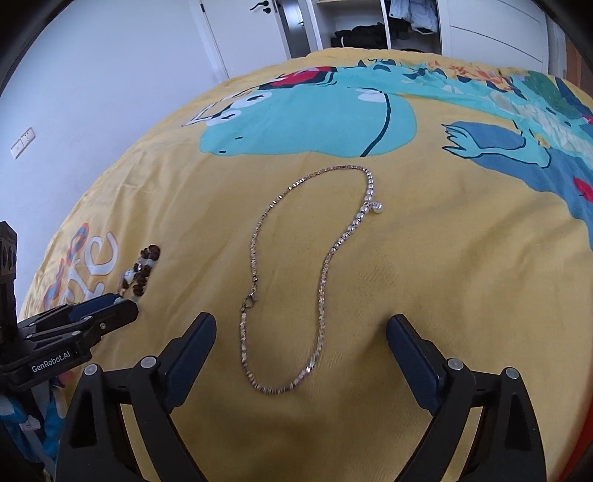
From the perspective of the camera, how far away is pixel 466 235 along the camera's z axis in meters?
0.12

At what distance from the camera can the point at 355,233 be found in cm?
14.1

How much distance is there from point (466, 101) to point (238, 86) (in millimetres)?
626

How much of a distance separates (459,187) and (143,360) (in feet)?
0.72

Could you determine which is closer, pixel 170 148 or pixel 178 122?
pixel 170 148

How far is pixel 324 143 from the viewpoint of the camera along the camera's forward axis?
20.9 cm

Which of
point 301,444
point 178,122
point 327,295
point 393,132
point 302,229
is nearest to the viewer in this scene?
point 301,444

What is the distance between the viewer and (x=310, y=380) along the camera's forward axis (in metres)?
0.10

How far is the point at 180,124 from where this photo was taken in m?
0.43

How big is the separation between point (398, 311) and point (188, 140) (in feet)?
1.28

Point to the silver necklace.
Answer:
(318,296)

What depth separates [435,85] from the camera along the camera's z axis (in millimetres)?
286

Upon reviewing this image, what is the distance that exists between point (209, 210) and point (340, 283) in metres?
0.13

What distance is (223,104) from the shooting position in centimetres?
42.9

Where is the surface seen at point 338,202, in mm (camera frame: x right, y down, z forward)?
(26, -36, 158)

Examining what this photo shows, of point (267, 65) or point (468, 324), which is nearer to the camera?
point (468, 324)

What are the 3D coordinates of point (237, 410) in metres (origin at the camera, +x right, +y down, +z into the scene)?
(-0.034, 0.084, 0.097)

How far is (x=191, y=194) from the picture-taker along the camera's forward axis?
0.21 meters
